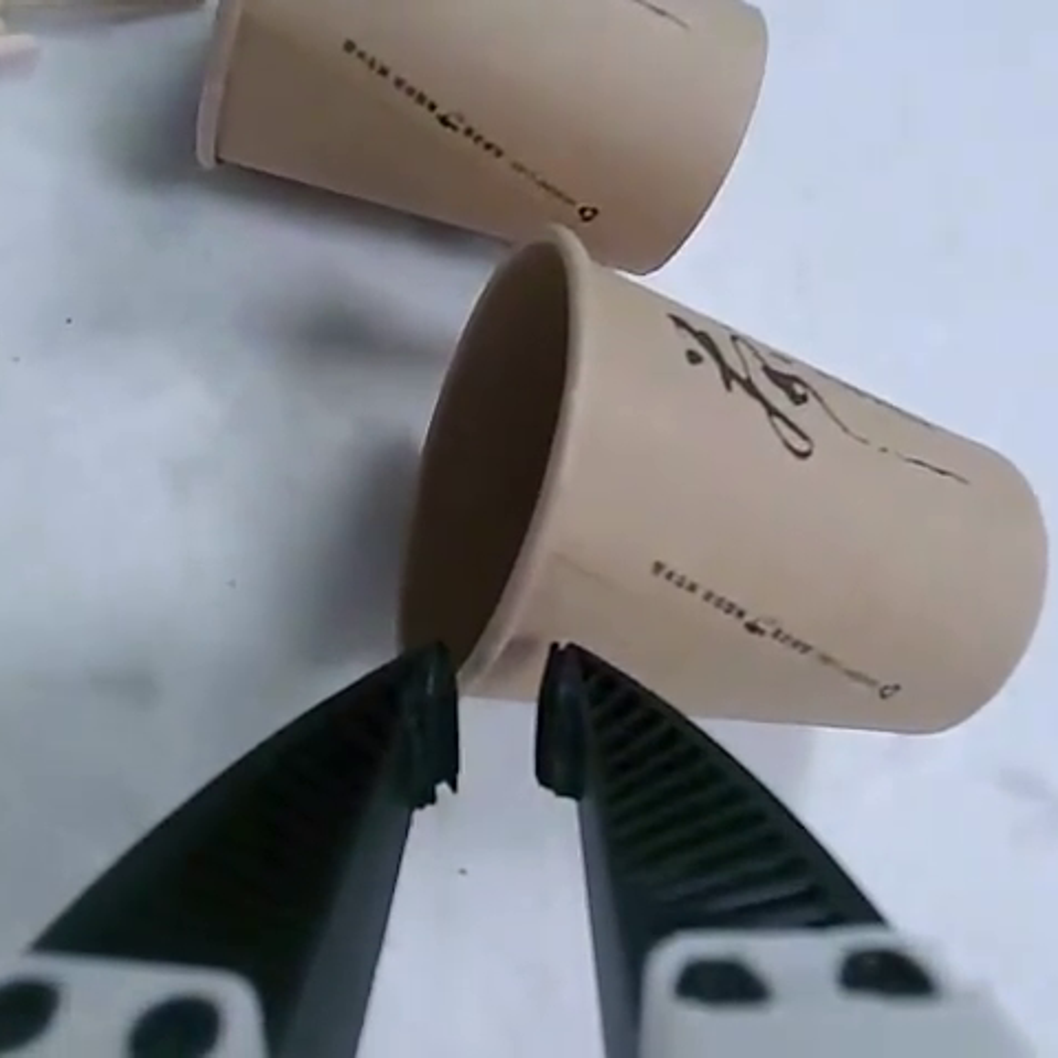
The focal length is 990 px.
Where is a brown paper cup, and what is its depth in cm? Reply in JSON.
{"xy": [660, 494], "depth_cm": 12.4}
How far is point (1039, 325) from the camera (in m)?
0.238
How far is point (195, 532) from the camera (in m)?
0.175
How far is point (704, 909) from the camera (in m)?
0.085
